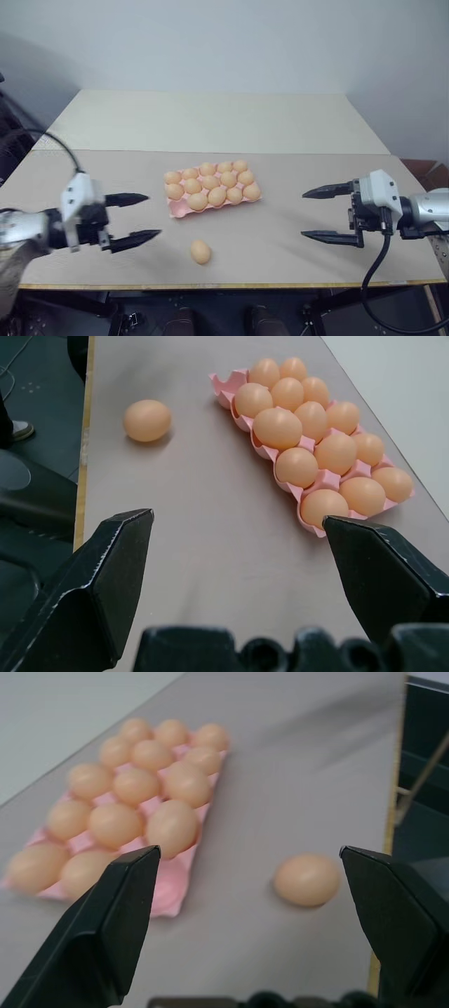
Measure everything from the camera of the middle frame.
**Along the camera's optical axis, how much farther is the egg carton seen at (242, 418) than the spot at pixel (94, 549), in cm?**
~21.9 cm.

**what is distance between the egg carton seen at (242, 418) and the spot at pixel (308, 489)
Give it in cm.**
~9.8 cm.

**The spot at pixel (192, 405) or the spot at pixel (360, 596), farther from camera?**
The spot at pixel (192, 405).

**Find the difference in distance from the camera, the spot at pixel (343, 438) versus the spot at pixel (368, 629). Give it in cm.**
~19.7 cm.

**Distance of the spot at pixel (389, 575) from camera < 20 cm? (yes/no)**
Yes.

